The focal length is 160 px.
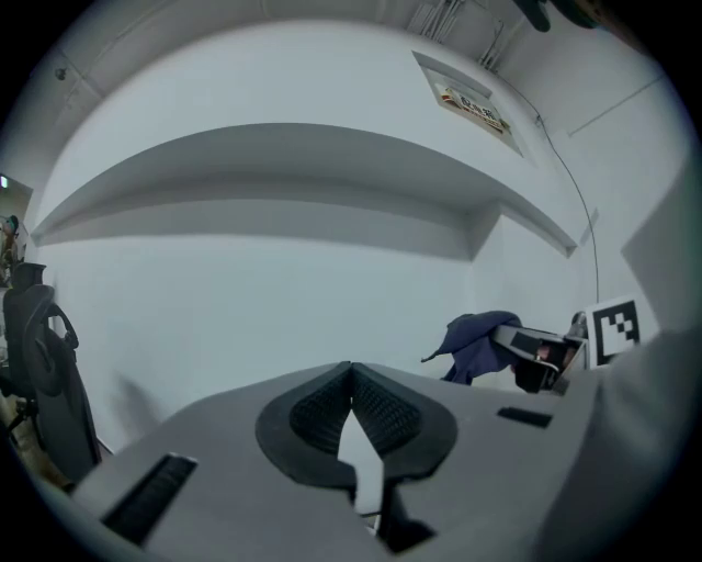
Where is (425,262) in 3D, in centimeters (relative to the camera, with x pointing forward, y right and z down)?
(40.0, 18.9, -4.7)

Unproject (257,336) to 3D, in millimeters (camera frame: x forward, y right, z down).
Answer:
(336, -212, 125)

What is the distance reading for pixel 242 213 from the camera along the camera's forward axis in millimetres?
346

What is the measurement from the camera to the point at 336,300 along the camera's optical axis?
1.198 feet

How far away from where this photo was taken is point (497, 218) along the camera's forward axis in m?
0.331

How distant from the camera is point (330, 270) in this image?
368 millimetres

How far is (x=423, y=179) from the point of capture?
0.324 metres

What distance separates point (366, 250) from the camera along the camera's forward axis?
0.381 metres

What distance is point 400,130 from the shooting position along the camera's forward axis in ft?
0.766

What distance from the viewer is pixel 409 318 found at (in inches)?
15.19

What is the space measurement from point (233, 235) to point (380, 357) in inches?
18.00

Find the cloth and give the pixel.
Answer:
(479,344)

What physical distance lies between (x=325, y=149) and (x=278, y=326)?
37.9 cm

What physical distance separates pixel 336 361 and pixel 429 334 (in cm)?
24.2

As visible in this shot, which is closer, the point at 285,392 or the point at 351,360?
the point at 285,392

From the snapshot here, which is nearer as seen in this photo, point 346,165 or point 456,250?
point 346,165

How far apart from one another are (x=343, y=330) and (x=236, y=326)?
250 millimetres
